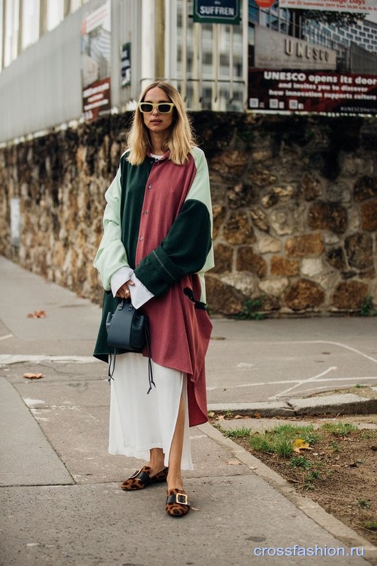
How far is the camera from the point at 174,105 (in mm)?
4387

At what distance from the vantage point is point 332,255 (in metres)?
10.5

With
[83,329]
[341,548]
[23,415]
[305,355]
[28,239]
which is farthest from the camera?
[28,239]

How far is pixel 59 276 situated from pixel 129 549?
10.9 m

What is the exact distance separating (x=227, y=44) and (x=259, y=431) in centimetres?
570

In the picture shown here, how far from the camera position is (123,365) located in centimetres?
438

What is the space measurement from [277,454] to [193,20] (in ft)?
20.6

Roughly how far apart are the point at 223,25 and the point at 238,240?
2.46m

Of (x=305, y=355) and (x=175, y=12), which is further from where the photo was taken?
(x=175, y=12)

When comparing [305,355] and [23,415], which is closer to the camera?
[23,415]

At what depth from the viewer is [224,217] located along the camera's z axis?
10195 millimetres

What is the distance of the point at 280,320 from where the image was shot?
10352 mm

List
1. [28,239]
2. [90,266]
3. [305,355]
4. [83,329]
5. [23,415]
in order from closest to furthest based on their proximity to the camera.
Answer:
[23,415], [305,355], [83,329], [90,266], [28,239]

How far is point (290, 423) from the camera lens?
6035mm

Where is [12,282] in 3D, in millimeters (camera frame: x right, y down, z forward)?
(-2997, -12, 15000)

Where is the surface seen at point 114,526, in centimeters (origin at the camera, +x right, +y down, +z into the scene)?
(-33, 108, 391)

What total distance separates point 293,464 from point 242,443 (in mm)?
527

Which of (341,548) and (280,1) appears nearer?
(341,548)

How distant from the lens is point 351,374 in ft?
24.5

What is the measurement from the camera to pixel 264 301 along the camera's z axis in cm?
1041

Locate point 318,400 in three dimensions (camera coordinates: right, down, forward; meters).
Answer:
(0.96, 0.87, 6.53)

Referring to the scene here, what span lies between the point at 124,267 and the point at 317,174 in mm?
6476

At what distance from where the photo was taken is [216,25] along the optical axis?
33.1 feet
